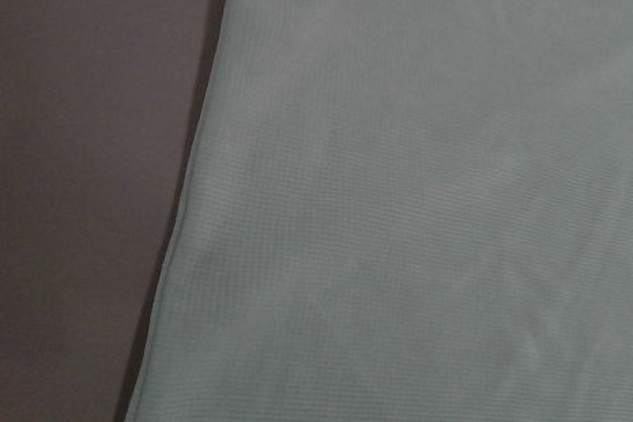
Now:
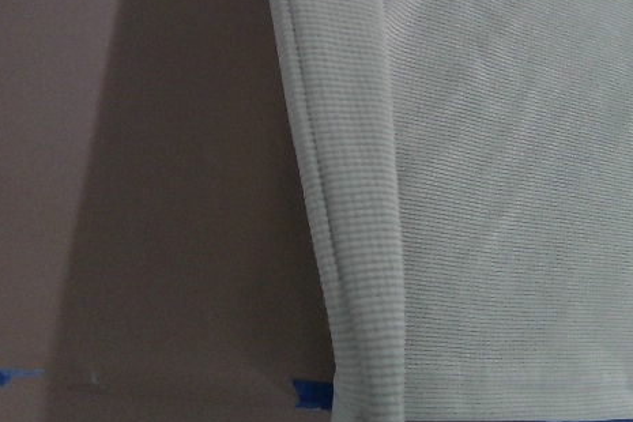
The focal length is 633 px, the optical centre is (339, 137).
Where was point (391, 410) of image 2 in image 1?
out of view
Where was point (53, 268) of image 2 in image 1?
out of view
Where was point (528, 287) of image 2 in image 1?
out of view
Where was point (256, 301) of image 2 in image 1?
out of view
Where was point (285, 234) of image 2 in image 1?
out of view
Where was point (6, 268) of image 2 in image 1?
out of view
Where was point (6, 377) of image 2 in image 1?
out of view
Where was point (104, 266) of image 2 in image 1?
out of view
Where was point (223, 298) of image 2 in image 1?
out of view
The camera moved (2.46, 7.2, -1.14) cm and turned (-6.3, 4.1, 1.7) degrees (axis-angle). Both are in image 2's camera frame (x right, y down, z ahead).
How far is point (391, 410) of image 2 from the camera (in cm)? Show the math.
In image 1: out of view, so can't triangulate
Depth by eye: about 16.1 cm
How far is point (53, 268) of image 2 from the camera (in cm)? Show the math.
In image 1: out of view, so can't triangulate
Depth by eye: about 20.3 cm
